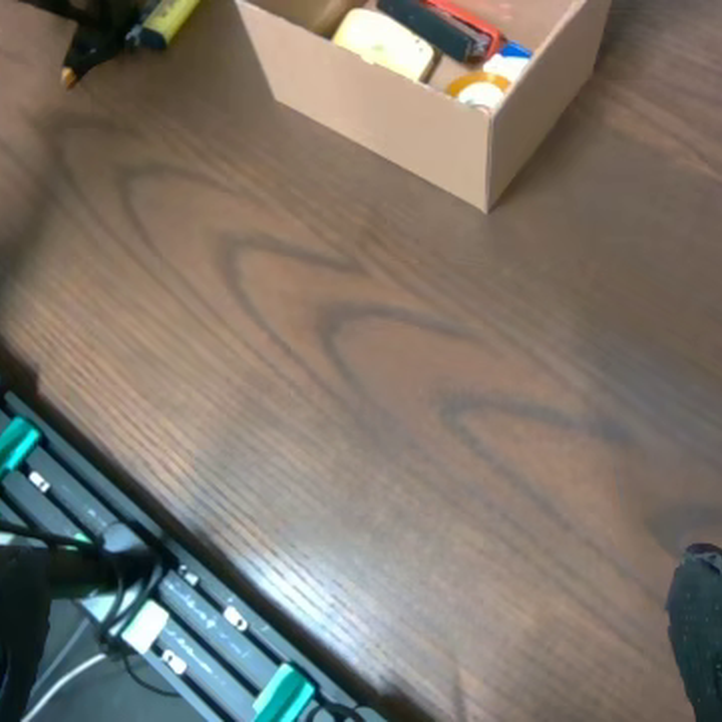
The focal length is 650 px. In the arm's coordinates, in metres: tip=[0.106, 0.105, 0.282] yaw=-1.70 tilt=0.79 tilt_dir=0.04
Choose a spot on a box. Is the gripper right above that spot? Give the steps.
Box: at (460, 143)
Going straight down, the gripper lands at: (439, 595)
Error right in the picture ≈ 0.026 m
Error up in the picture ≈ 0.259 m
Picture right, in the arm's axes = (cos(yaw), sin(yaw)) = (cos(-1.70), sin(-1.70)) = (-0.129, -0.992)
Picture up, in the arm's axes = (-sin(yaw), cos(yaw)) = (0.992, -0.129)
Move = error right · picture right + error up · picture up = 0.026 · (-0.129, -0.992) + 0.259 · (0.992, -0.129) = (0.254, -0.059) m
Target = tip + move = (0.106, 0.105) + (0.254, -0.059) = (0.360, 0.046) m
Distance to move = √(0.254² + (-0.059)²) = 0.261 m
Lined up (within 0.02 m)? 0.261 ≥ 0.02, so no
